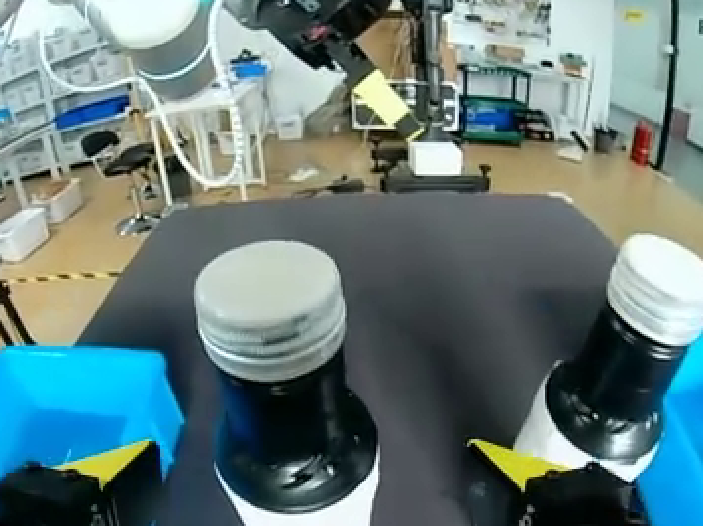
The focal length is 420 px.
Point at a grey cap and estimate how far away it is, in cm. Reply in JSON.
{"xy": [268, 295], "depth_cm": 10.0}
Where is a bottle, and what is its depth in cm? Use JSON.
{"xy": [296, 451], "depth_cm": 12.1}
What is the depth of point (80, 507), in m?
0.061
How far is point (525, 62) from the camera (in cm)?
354.7
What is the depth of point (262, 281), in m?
0.105
